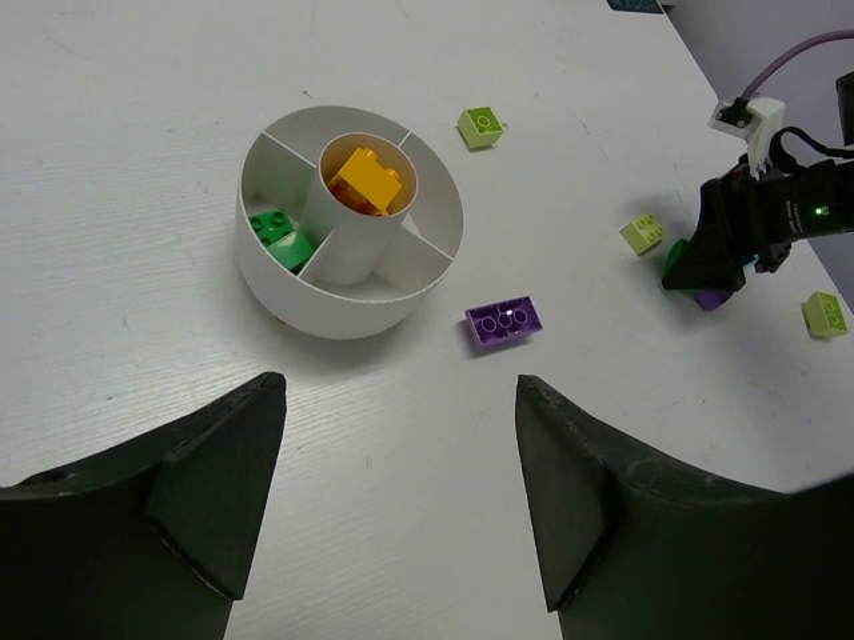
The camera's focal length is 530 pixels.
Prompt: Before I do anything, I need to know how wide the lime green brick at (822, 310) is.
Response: 45 mm

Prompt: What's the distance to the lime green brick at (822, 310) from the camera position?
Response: 589 mm

